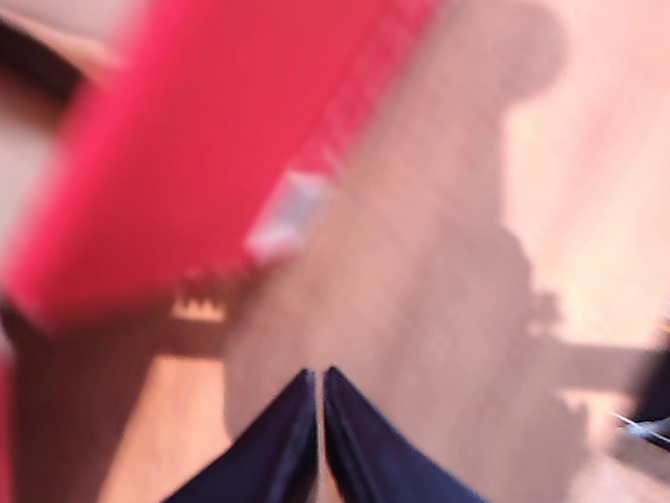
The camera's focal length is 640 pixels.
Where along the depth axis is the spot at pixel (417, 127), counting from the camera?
18.6 cm
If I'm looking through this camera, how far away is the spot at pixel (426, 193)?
18.7 cm
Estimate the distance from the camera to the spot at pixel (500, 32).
18.0 cm
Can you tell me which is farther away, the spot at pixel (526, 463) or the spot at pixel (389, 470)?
the spot at pixel (526, 463)
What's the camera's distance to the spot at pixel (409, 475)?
8.8 cm
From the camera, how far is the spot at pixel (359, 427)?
10.3 cm
